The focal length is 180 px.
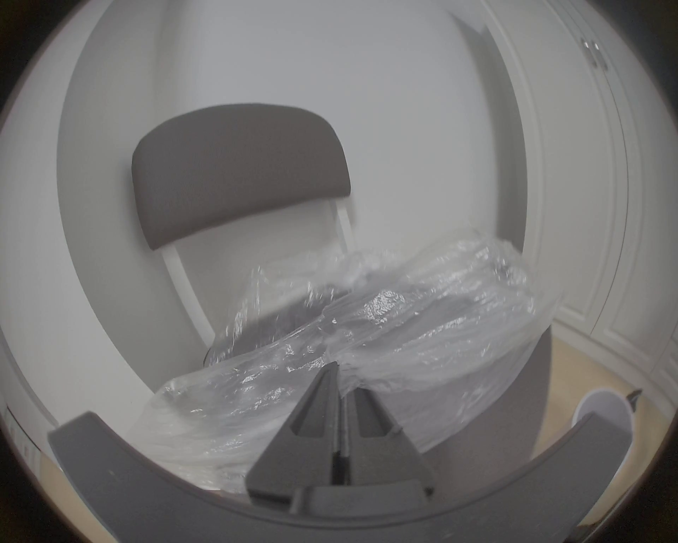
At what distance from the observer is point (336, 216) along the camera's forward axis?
0.403m

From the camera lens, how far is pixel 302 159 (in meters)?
0.292

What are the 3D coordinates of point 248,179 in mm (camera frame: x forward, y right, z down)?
(246, -141, -144)

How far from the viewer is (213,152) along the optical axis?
0.675 feet

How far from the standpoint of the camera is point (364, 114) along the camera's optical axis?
0.373 meters

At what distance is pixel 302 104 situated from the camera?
12.53 inches

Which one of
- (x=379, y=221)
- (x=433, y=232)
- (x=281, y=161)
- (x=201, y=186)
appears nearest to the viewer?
(x=201, y=186)

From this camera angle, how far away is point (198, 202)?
8.21 inches

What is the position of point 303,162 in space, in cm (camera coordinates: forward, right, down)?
(29.4, -6.4, -19.6)

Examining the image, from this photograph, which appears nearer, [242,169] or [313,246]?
[242,169]

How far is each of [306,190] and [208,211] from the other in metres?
0.167

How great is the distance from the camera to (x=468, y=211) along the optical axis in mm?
630

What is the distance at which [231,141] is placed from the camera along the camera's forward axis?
0.219m

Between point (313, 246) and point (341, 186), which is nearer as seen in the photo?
point (341, 186)

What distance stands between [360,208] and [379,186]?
0.270ft

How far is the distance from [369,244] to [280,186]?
29.1 cm

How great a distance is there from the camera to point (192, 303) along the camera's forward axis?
24.0 centimetres

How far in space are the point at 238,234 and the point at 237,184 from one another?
132 millimetres

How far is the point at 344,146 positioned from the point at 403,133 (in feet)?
0.654

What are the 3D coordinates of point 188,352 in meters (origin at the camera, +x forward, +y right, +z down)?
(0.218, -0.234, 0.124)

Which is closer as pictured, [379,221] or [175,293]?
[175,293]

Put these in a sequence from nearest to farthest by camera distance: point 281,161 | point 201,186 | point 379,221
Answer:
1. point 201,186
2. point 281,161
3. point 379,221

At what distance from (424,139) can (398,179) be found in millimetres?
177
